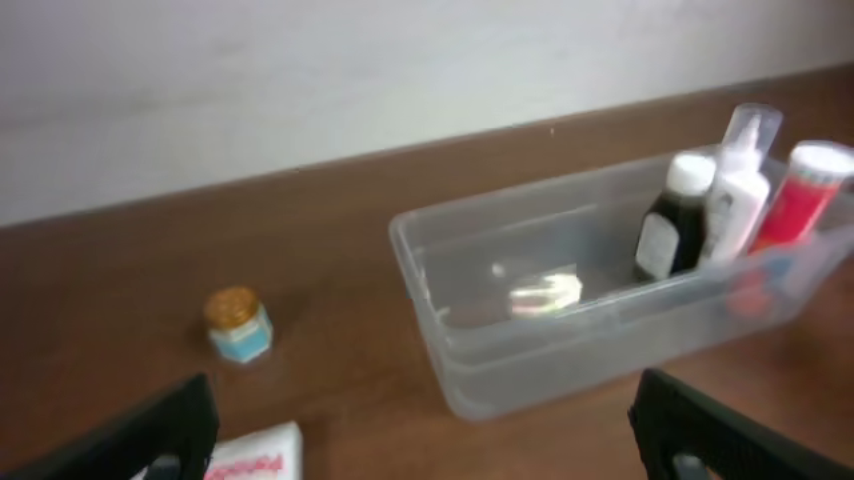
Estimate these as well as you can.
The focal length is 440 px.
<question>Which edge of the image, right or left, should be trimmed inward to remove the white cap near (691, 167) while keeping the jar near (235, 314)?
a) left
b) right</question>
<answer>b</answer>
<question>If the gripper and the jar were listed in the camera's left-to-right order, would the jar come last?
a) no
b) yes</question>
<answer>a</answer>
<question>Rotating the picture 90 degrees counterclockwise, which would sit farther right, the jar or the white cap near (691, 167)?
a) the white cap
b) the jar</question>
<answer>b</answer>
